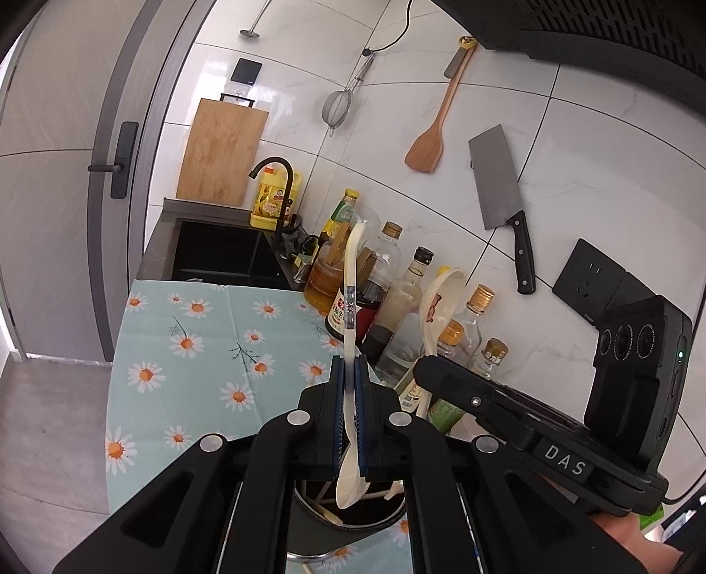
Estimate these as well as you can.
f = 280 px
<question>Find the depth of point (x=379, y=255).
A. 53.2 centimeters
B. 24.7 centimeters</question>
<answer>A. 53.2 centimeters</answer>
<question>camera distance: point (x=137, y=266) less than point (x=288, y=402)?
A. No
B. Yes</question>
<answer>A. No</answer>
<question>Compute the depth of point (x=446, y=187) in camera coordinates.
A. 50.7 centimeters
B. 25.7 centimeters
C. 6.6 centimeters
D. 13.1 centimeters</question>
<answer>A. 50.7 centimeters</answer>
